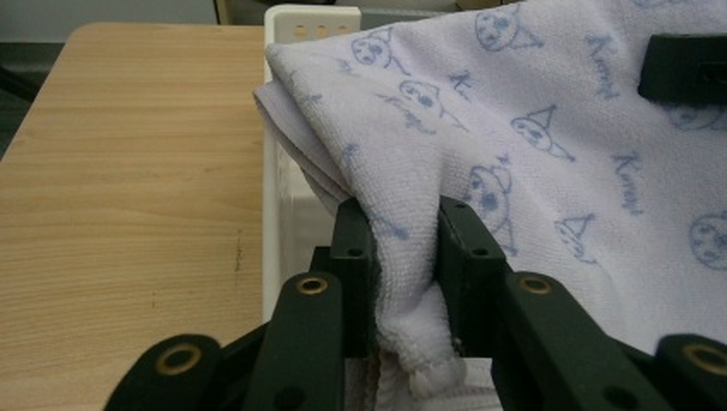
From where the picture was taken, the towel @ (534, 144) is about 6.3 inches away.
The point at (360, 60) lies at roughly 6.1 inches from the camera.
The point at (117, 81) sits 12.0 inches from the camera.
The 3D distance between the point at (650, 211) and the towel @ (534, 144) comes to 2.1 inches.
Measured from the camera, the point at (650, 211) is 6.0 inches away.
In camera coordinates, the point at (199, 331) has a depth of 7.4 inches.
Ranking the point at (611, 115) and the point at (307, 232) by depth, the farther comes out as the point at (307, 232).
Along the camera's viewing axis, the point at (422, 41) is 6.5 inches out.
